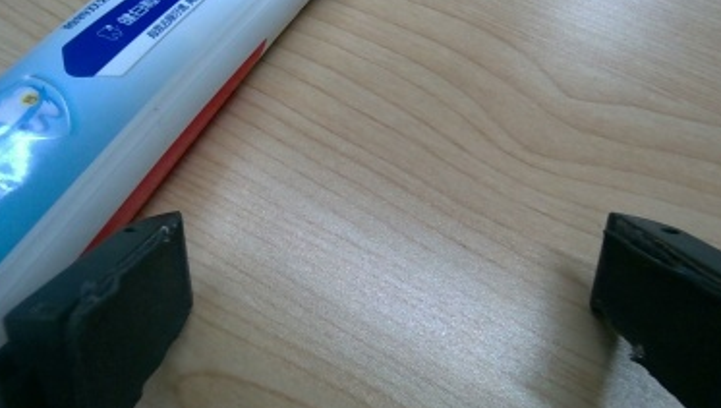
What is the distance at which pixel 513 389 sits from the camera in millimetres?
91

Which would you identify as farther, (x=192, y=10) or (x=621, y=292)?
(x=192, y=10)

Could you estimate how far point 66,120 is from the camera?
3.25 inches

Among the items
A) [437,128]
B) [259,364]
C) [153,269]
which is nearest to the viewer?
[153,269]

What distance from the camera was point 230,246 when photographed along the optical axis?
10.5 centimetres

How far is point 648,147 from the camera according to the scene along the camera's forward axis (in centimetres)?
11.9

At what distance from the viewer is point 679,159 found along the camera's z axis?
0.384ft

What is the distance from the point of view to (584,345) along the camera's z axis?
0.313ft

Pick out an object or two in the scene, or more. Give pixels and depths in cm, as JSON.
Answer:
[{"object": "tube", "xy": [70, 126], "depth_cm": 8.3}]

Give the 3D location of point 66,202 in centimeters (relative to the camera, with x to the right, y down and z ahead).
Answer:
(-5.8, 0.0, 8.1)

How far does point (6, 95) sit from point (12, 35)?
3.15 inches

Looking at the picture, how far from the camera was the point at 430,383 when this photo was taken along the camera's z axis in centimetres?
9.2

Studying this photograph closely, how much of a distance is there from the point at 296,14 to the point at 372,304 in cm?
9.5

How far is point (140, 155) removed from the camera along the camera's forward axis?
0.09 meters

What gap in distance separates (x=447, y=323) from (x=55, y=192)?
0.09 m

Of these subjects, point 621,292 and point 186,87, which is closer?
point 621,292

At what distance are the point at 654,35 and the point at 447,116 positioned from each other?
0.257 feet

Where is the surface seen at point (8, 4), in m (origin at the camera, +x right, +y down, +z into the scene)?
(-0.122, -0.069, 0.143)
